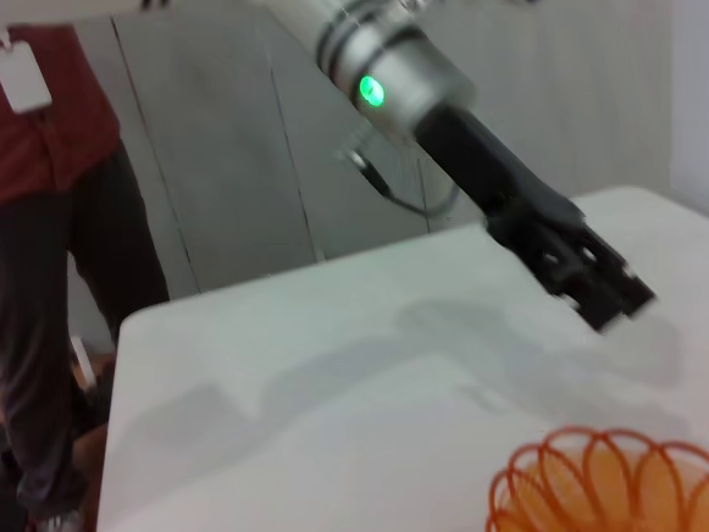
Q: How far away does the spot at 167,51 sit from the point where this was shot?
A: 177.0cm, roughly.
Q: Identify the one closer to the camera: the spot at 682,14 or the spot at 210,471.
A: The spot at 210,471 is the nearer one.
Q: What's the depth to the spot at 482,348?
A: About 60.9cm.
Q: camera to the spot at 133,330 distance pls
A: Close to 73.8cm.
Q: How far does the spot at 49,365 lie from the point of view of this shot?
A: Close to 133.9cm.
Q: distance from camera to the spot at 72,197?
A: Maybe 131.0cm.
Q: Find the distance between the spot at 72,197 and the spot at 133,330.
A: Looks like 66.2cm.
